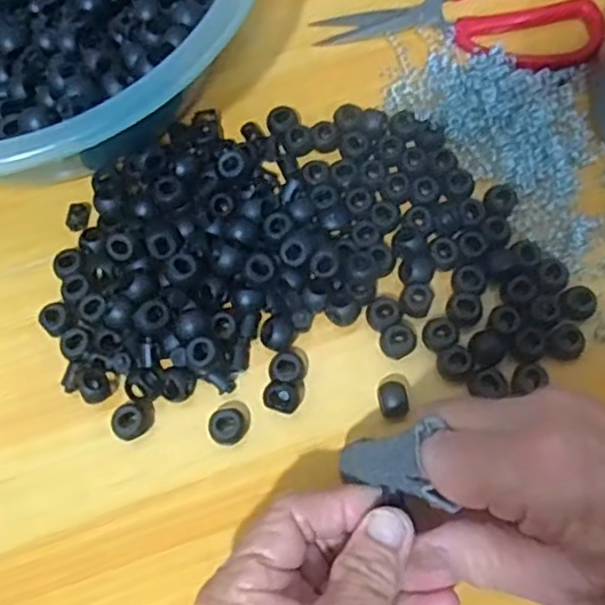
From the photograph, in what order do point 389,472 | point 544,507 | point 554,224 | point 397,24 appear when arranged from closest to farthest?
1. point 544,507
2. point 389,472
3. point 554,224
4. point 397,24

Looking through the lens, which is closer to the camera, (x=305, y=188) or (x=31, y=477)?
(x=31, y=477)

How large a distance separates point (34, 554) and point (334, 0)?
35.3 cm

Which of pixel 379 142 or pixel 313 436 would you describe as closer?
pixel 313 436

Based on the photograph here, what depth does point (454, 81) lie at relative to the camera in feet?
1.267

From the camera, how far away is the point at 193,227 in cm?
35.9

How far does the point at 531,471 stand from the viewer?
23.1cm

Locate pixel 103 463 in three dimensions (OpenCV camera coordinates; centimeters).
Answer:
(-9.7, 7.8, 33.5)

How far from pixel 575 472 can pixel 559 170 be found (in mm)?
188

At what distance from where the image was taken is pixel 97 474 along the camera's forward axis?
33.3 centimetres

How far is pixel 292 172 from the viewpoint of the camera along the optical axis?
375 mm

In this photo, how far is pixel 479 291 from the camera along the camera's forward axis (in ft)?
1.132

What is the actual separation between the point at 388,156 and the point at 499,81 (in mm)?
76

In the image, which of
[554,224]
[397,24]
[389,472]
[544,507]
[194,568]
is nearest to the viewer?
[544,507]

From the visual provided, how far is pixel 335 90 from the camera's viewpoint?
403mm

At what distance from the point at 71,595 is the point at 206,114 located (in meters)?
0.257

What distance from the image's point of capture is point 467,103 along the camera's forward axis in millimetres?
378

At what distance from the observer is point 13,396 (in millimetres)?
343

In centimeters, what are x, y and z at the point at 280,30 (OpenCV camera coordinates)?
(-1.3, -16.7, 41.8)

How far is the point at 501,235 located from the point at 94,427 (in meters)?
0.226

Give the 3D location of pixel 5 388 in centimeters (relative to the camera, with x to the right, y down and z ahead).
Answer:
(-14.9, 4.3, 34.4)

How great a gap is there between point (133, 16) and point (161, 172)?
0.078 meters

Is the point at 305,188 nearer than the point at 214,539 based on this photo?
No
